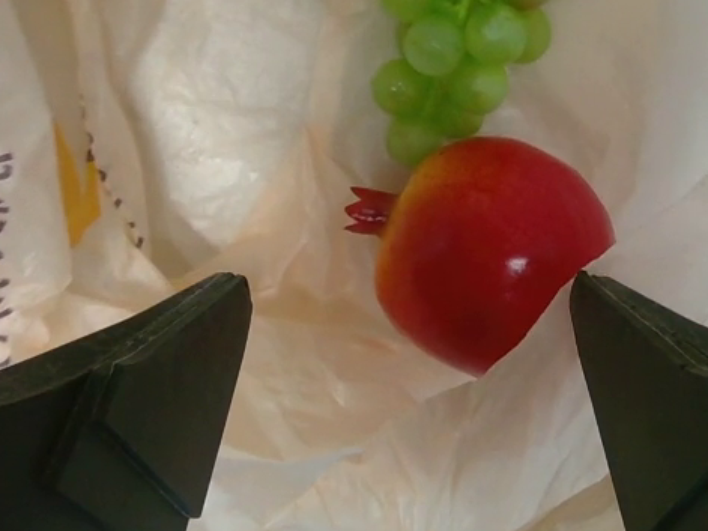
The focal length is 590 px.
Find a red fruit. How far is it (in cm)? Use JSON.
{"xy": [489, 250], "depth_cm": 15.9}
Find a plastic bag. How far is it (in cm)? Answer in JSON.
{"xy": [235, 116], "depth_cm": 20.3}
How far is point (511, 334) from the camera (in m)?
0.16
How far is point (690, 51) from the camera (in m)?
0.22
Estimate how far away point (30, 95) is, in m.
0.16
